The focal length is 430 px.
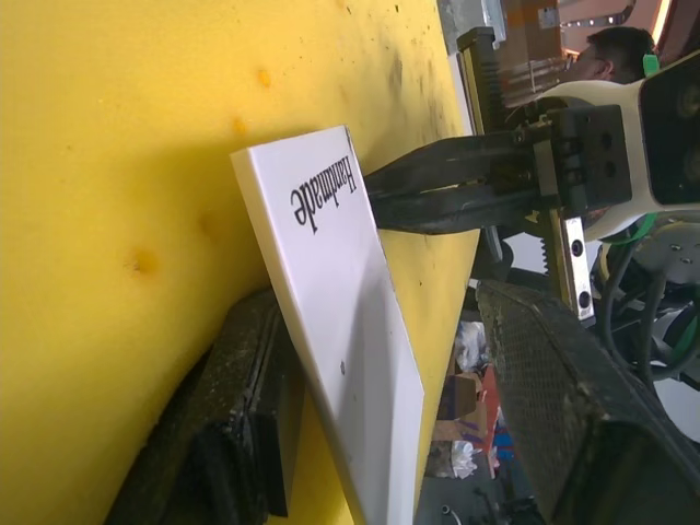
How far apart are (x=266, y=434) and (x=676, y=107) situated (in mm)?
149

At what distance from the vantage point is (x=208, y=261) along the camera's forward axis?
0.245 ft

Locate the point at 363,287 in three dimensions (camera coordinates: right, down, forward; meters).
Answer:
(0.002, 0.005, 0.093)

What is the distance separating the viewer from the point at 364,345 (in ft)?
0.281

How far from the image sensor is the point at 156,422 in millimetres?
63

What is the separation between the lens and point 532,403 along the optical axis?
0.071 metres

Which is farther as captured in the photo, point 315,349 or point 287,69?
point 287,69

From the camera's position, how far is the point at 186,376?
0.068m

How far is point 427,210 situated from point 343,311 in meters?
0.068

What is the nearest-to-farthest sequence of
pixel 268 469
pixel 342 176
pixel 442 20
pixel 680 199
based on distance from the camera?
pixel 268 469, pixel 342 176, pixel 680 199, pixel 442 20

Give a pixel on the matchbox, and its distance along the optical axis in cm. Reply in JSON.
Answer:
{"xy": [340, 329], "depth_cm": 7.4}

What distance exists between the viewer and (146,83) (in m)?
0.067

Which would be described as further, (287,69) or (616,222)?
(616,222)

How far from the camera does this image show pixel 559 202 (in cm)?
14.7

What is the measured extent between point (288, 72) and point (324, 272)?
2.43 inches

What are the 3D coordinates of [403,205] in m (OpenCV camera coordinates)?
(0.016, -0.018, 0.134)

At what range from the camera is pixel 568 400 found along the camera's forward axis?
0.200 ft

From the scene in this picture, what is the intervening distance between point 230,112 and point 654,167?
0.443 ft
